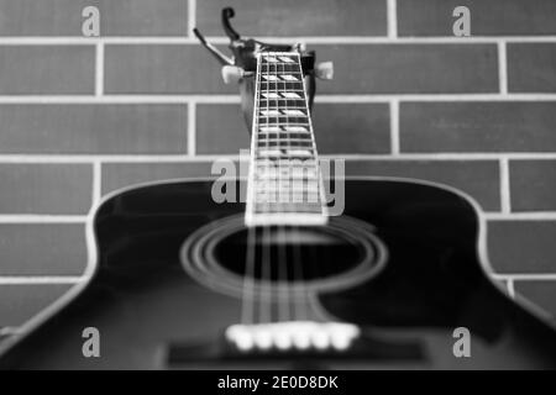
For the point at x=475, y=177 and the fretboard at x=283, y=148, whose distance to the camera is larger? the point at x=475, y=177
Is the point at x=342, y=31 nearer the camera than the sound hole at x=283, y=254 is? no
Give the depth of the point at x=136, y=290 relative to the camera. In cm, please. 61.3 cm
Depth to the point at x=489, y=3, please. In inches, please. 36.6 in
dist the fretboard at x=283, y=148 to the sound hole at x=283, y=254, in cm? 11.0 cm
